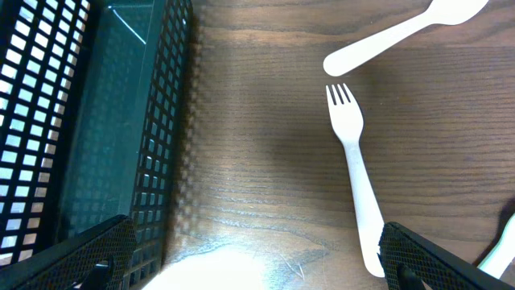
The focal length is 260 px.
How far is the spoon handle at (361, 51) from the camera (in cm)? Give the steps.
Actual size ≈ 10.8 cm
Endpoints: (324, 70), (429, 17)
Size in the image = √((429 − 324)² + (70 − 17)²) = 118 px
Depth = focal length × actual size / size in the image = 260 × 10.8 / 118 = 23.8 cm
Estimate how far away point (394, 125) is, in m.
0.221
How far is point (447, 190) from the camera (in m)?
0.205
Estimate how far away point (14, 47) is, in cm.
19.3
